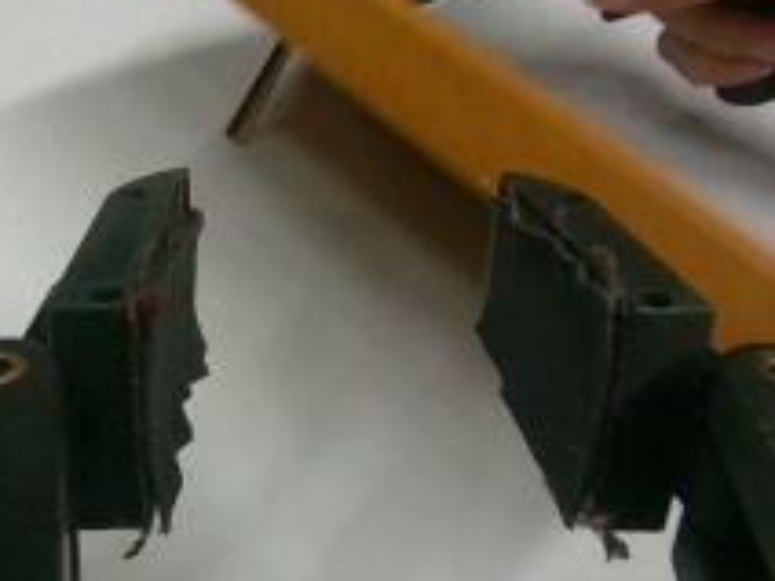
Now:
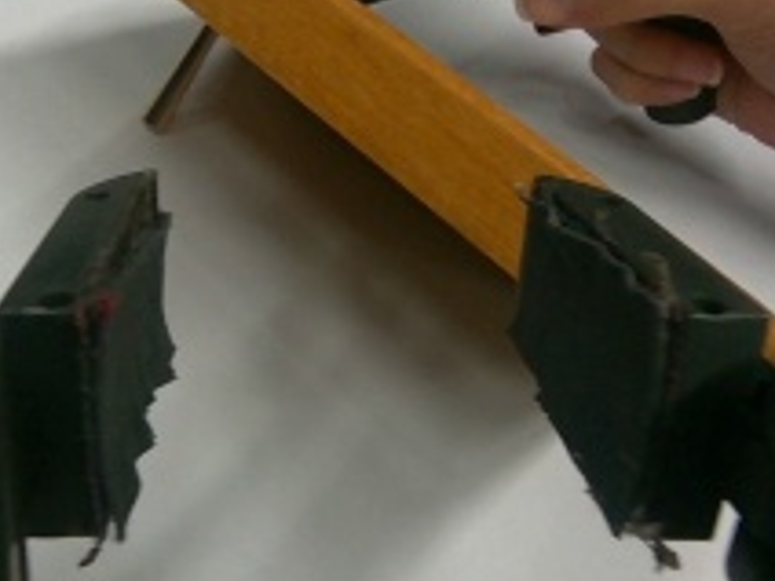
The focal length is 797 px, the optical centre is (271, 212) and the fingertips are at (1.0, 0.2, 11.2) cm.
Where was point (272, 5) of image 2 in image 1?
[335, 13]
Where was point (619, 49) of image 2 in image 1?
[688, 31]
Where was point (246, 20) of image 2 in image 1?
[313, 30]
